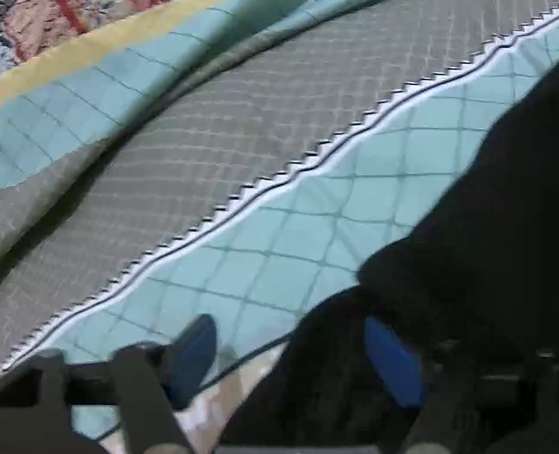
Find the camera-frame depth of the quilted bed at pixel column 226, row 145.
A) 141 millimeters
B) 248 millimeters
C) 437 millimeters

B

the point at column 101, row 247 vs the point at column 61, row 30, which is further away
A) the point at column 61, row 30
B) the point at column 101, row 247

A

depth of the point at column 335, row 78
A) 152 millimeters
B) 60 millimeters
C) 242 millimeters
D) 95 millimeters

C

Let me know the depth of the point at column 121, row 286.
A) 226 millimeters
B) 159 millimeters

A

